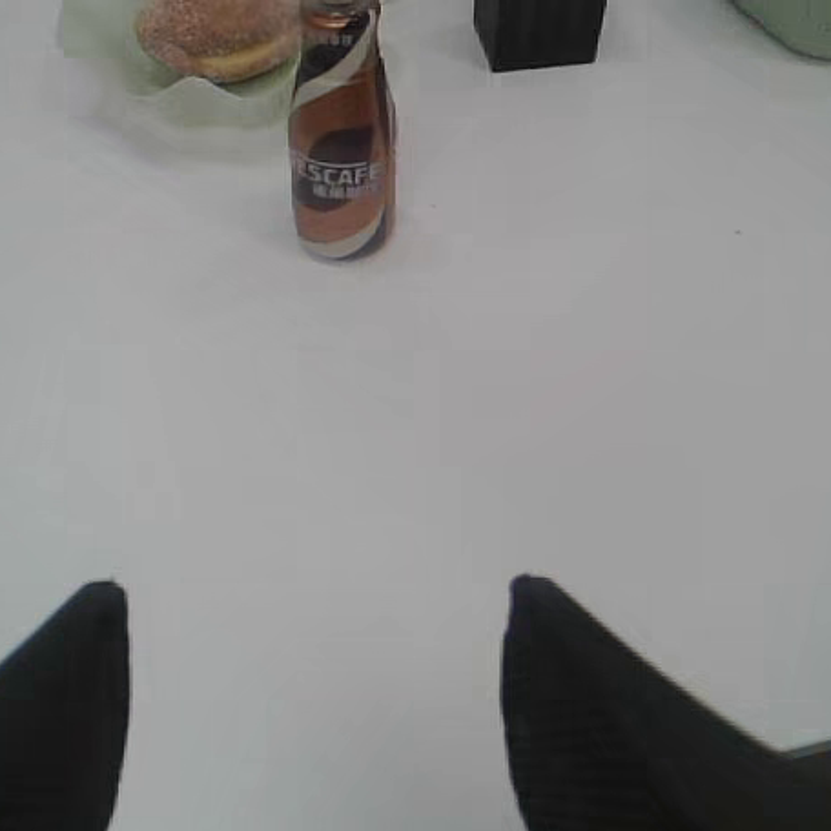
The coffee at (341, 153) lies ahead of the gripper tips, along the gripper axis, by 37cm.
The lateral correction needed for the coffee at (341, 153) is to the right.
